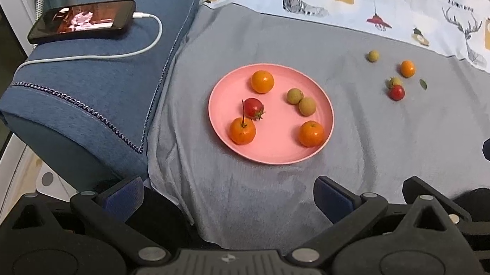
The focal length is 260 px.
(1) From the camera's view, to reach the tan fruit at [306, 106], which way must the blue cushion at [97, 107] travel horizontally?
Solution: Right
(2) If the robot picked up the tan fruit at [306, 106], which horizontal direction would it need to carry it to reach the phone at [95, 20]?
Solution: Left
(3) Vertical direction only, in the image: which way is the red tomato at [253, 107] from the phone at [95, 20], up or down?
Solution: Down
